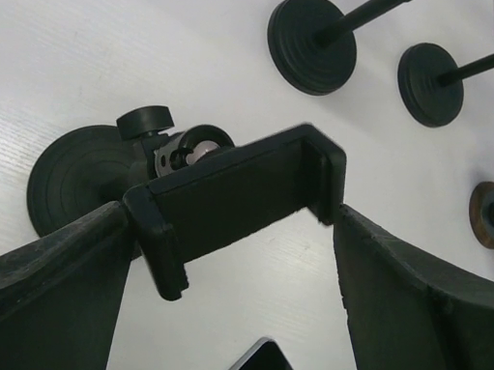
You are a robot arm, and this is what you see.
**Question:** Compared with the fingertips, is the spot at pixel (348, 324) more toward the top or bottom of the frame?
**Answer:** The spot at pixel (348, 324) is closer to the bottom edge than the fingertips.

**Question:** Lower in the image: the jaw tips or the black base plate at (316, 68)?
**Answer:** The jaw tips are lower in the image.

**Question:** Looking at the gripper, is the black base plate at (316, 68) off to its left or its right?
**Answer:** Easy: right.

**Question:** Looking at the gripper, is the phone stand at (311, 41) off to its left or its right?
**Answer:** Easy: right.

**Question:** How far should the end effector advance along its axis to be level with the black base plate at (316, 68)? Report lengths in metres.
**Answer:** It's 0.280 metres.

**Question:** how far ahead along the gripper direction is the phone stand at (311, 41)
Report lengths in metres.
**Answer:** 0.302 metres ahead.

